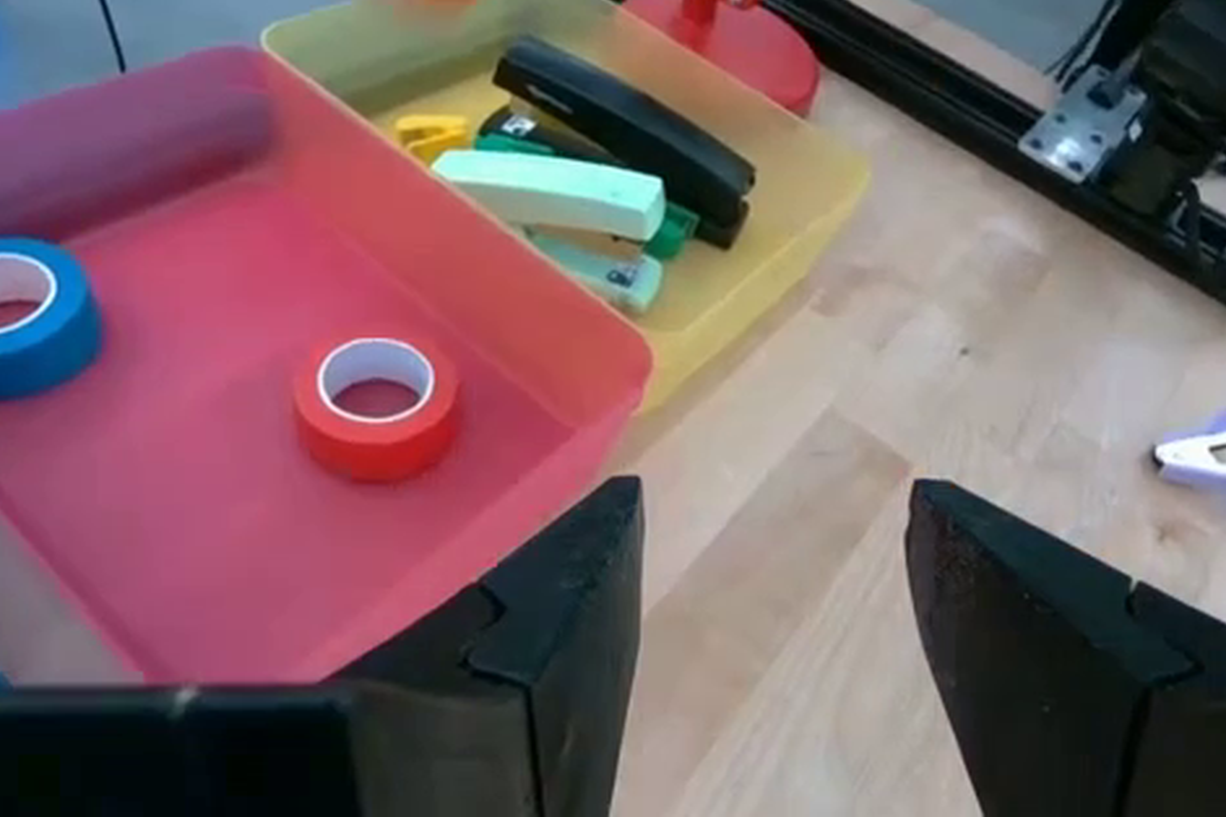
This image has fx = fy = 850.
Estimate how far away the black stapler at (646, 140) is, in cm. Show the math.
True span ≈ 15.2 cm
Endpoints: (515, 42), (746, 215)
Apparent span = √((746 − 515)² + (215 − 42)²) = 289 px
Depth = focal length × true span / apparent span = 850 × 15.2 / 289 = 44.7 cm
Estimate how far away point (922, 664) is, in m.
0.33
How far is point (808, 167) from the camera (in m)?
0.46
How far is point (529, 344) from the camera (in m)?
0.36
